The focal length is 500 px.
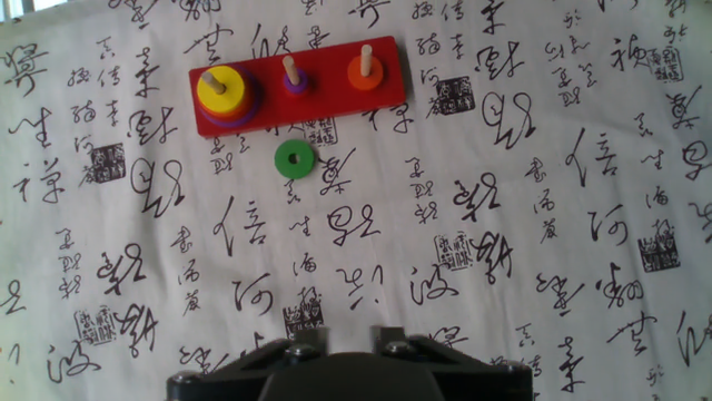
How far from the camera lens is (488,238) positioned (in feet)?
1.404

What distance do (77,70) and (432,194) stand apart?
1.084 feet

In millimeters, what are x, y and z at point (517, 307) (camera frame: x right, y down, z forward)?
(132, 94, 421)

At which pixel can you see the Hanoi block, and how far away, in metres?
[218,82], 0.391 metres

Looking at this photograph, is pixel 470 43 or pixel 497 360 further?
pixel 470 43

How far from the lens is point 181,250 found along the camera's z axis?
0.429m

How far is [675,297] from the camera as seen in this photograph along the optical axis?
0.422m

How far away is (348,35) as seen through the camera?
447 mm

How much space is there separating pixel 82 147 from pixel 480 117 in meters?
0.347

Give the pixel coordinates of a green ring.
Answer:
[294,158]

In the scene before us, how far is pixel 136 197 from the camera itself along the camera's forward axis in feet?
1.415

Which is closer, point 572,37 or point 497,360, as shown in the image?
point 497,360

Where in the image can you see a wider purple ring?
(230, 124)

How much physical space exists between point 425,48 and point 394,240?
0.171 m

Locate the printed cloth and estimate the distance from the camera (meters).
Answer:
(502, 223), 0.429 meters

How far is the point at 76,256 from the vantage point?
430mm

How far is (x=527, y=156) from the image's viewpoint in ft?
1.428

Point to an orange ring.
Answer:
[364, 72]

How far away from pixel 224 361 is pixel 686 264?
1.299 ft

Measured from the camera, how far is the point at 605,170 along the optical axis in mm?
433

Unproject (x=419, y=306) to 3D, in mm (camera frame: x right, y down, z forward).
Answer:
(50, 93, 422)
